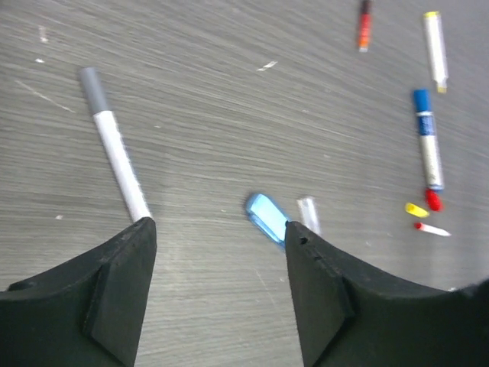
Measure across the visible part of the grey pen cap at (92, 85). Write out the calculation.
True size ≈ 3.1 cm
Endpoints: (86, 67), (101, 112)
Apparent size = √((101 - 86)² + (112 - 67)²) = 47 px
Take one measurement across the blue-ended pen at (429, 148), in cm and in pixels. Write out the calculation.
True size ≈ 13.9 cm
Endpoints: (420, 89), (436, 191)
Apparent size = √((436 - 420)² + (191 - 89)²) = 103 px
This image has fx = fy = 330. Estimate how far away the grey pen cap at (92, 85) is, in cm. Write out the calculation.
Depth = focal length · true size / apparent size = 330 · 3.1 / 47 = 21.8 cm
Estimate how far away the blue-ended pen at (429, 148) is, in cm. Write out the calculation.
Depth = focal length · true size / apparent size = 330 · 13.9 / 103 = 44.5 cm
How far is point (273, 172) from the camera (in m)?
0.31
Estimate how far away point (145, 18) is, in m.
0.25
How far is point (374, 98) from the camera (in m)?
0.40
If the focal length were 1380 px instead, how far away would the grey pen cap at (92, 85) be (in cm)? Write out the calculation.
Depth = focal length · true size / apparent size = 1380 · 3.1 / 47 = 91.0 cm
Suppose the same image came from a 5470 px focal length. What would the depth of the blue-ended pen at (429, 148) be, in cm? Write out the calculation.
Depth = focal length · true size / apparent size = 5470 · 13.9 / 103 = 738.2 cm
